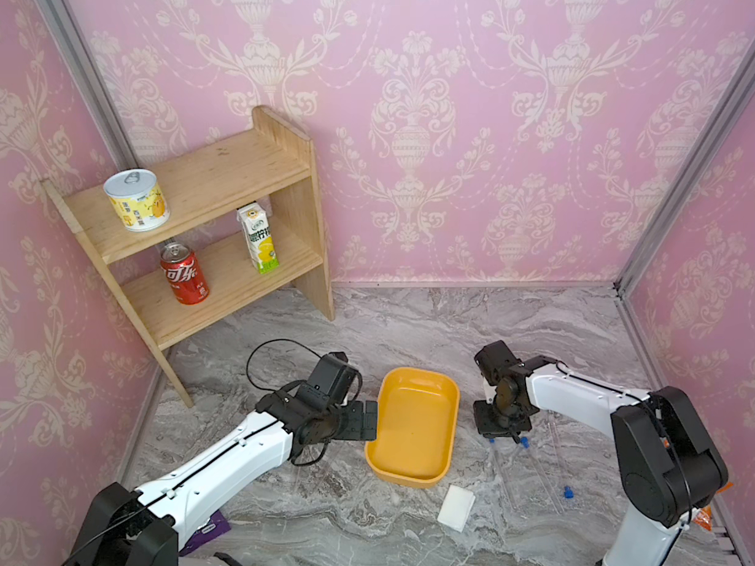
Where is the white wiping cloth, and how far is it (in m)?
(458, 504), 0.863 m
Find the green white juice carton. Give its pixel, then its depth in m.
(253, 219), 0.867 m
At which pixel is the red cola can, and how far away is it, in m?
(180, 262), 0.821 m
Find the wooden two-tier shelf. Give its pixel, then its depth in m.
(180, 240), 1.156 m
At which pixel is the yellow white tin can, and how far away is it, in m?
(137, 196), 0.673 m
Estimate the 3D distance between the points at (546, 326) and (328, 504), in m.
0.676
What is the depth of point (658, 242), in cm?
111.9
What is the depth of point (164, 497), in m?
0.450
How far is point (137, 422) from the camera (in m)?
1.034
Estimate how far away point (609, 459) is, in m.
0.922
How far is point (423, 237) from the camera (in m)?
1.143
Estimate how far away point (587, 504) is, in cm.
86.5
